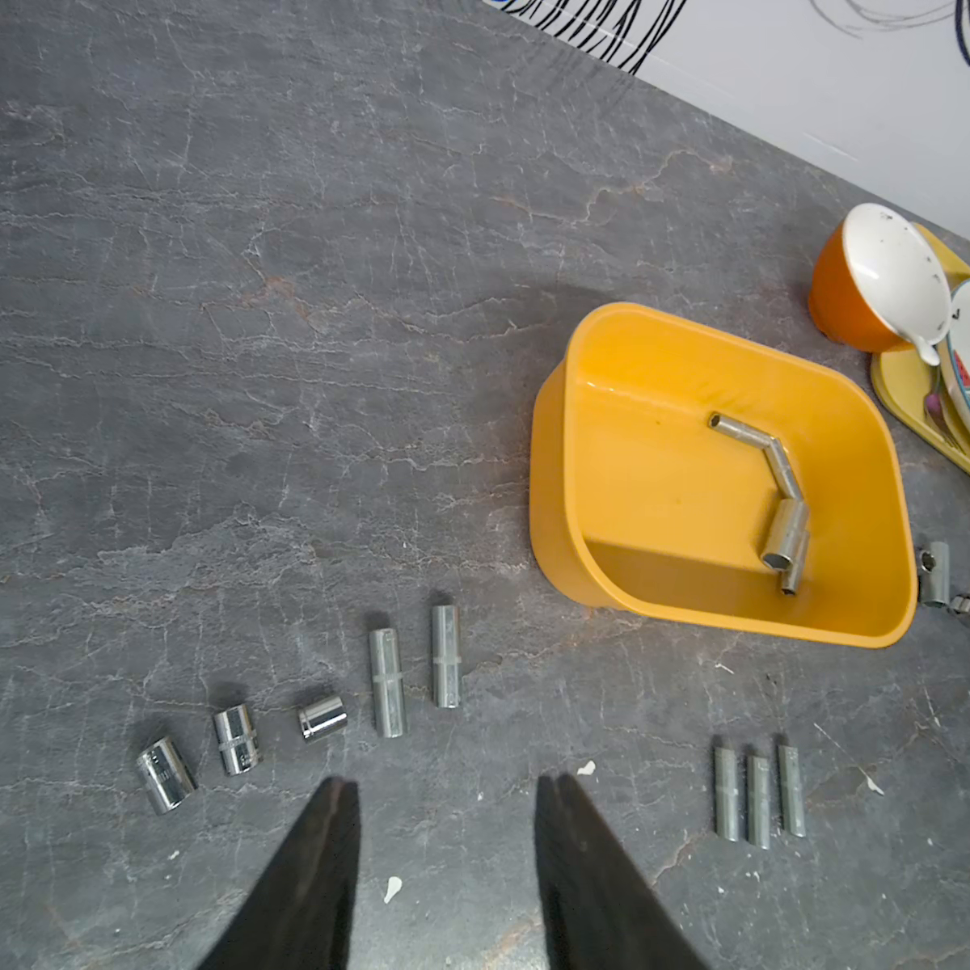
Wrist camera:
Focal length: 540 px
the thick socket located at column 232, row 722 side relative to gripper (left/right) - left
the long silver socket located at column 382, row 638 side relative to gripper (left/right) - left
fingertips to the long silver socket located at column 382, row 638 along approach axis - 15 cm
the thick socket located at column 232, row 722 forward distance from tips along the approach axis - 11 cm
